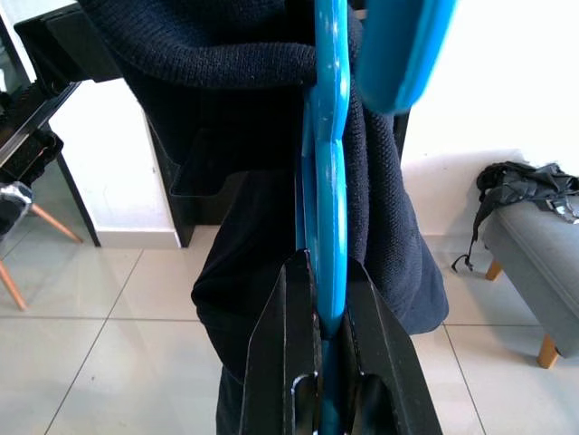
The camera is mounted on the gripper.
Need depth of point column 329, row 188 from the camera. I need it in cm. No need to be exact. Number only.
7

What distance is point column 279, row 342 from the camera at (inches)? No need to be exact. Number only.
3

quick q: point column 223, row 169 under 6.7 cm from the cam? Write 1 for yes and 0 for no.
0

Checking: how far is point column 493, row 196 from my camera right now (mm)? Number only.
1057

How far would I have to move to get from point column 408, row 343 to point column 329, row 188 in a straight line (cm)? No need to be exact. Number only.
3

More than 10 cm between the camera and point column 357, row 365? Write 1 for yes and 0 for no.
0

